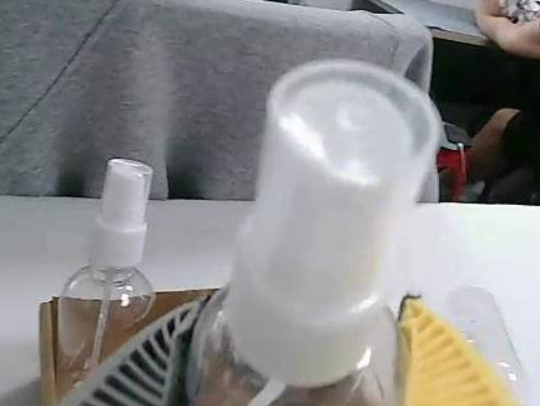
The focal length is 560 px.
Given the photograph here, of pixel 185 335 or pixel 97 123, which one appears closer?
pixel 185 335

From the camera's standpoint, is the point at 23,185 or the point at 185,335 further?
the point at 23,185

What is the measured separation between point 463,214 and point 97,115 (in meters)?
0.38

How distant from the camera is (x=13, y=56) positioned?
401mm

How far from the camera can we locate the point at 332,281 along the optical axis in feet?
0.29

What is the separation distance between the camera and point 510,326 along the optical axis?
0.44m

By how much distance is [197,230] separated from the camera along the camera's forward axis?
478mm

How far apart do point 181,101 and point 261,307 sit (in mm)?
395

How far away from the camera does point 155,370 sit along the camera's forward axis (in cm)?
9.7

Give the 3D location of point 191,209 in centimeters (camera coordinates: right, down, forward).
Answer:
(-7.0, 0.6, 50.5)

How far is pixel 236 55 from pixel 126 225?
9.77 inches

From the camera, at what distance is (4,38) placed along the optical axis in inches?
15.40

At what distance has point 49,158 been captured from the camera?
18.06 inches

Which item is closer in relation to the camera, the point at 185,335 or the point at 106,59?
the point at 185,335

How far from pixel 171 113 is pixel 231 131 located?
0.191 feet

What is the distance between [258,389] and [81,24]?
1.185 ft

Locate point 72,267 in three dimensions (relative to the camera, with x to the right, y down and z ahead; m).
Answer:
(-0.141, 0.047, 0.408)

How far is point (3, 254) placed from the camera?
0.41m

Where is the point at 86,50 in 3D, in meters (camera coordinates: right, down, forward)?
(-0.133, -0.111, 0.411)

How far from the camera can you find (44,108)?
17.00 inches

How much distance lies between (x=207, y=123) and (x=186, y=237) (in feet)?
0.34
